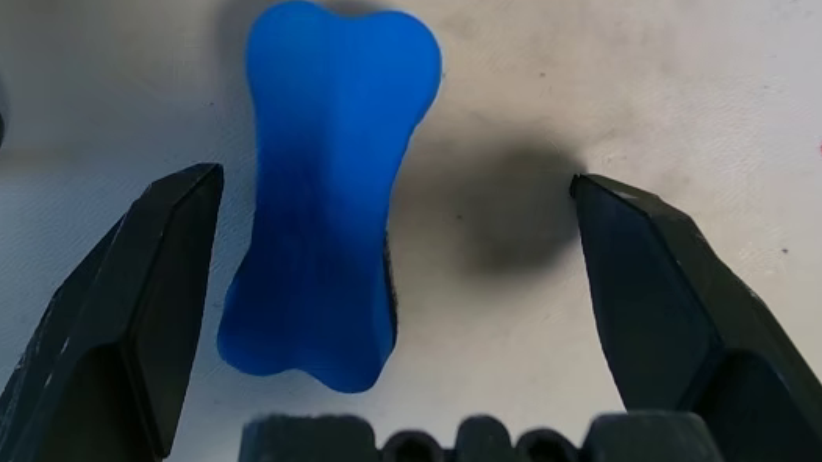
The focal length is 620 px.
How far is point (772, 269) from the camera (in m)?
0.150
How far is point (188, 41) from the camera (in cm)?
13.9
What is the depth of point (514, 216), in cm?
14.8
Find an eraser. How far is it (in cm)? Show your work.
Position in the image: (328, 192)
Edges: (305, 372), (348, 15)
Size in the image = √((348 - 305)² + (372 - 15)²) = 360 px
True size ≈ 7.8 cm
Depth = focal length · true size / size in the image = 620 · 7.8 / 360 = 13.4 cm
